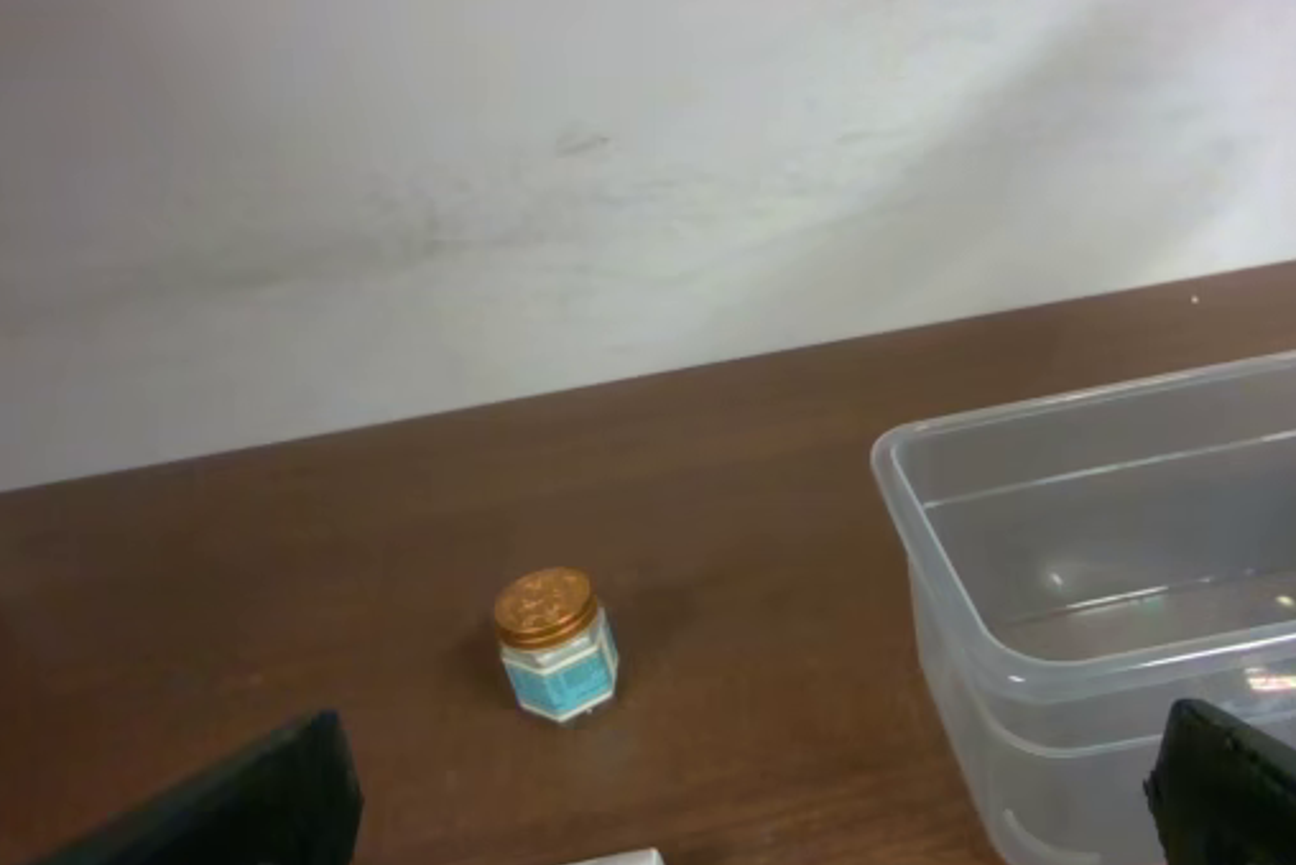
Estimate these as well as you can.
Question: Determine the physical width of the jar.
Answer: Around 41 mm, I'd say.

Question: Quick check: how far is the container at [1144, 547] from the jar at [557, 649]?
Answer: Straight line: 238 mm.

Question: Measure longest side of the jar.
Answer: Roughly 58 mm.

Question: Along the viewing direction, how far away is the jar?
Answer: The depth is 314 mm.

